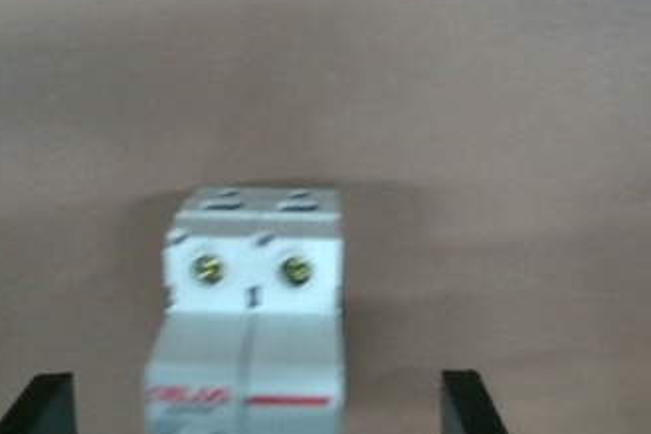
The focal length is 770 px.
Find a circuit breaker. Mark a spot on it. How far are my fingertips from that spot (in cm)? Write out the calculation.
Where the fingertips would meet: pixel (257, 397), depth: about 16.4 cm
Circuit breaker: pixel (248, 413), depth: about 13.8 cm
Ahead = object depth - fingertip depth = 13.8 - 16.4 = -2.6 cm
Right of the fingertips: about 0.0 cm
Down from the fingertips: about -0.6 cm
Straight-line distance = sqrt(ahead^2 + right^2 + down^2) = sqrt((-2.6)^2 + 0.0^2 + (-0.6)^2) = 2.7 cm
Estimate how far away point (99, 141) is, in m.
0.196
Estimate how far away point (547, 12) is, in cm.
18.7
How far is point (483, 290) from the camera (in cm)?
20.2
